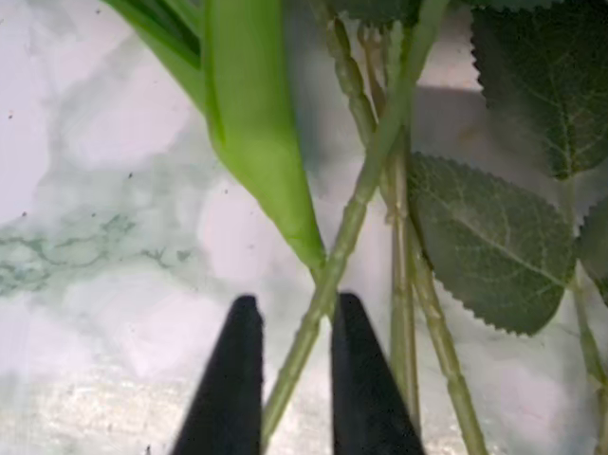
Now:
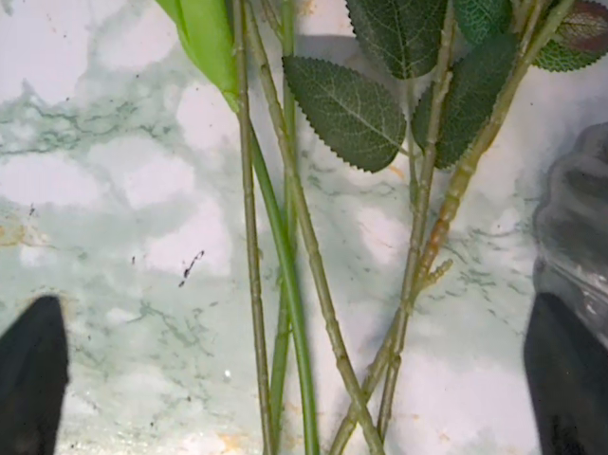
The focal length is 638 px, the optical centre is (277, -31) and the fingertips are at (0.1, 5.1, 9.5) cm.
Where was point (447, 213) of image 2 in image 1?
out of view
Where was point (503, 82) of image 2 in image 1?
out of view
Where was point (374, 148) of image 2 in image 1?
[530, 296]
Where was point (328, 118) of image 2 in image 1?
[458, 256]
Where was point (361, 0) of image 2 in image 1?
[503, 56]
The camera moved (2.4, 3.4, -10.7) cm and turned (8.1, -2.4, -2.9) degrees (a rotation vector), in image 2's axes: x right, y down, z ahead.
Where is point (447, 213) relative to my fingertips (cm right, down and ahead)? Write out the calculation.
In image 1: out of view, so can't triangulate
Depth by eye ~ 24.4 cm
Right of the camera ~ 6.5 cm
Down from the camera ~ 8.8 cm
Offset = (right, down, depth) - fingertips = (6.5, 8.8, 24.4) - (0.1, 5.1, 9.5) = (6.4, 3.7, 14.9) cm
Would the fingertips close on that exact spot? no
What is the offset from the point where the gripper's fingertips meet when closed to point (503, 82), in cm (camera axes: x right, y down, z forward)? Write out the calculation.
In image 1: out of view, so can't triangulate
Depth by eye ~ 23.0 cm
Right of the camera ~ 8.1 cm
Down from the camera ~ 3.8 cm
Offset = (right, down, depth) - fingertips = (8.1, 3.8, 23.0) - (0.1, 5.1, 9.5) = (8.0, -1.3, 13.5) cm
Would the fingertips close on that exact spot? no
